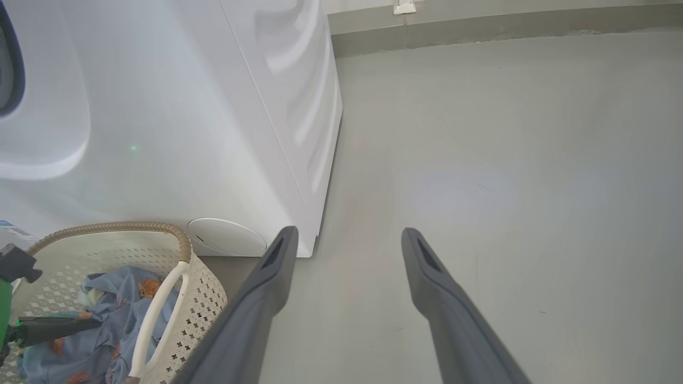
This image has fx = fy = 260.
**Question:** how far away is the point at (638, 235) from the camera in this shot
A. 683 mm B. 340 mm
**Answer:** B

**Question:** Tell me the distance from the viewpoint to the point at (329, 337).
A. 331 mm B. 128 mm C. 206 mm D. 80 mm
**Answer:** A

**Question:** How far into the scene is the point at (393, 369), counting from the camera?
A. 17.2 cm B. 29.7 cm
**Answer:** B

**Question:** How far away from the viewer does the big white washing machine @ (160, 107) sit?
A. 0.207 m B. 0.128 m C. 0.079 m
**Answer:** A

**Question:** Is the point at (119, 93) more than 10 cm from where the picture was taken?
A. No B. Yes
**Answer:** B

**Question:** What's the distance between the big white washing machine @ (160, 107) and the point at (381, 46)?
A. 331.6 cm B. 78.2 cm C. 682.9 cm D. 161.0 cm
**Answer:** B

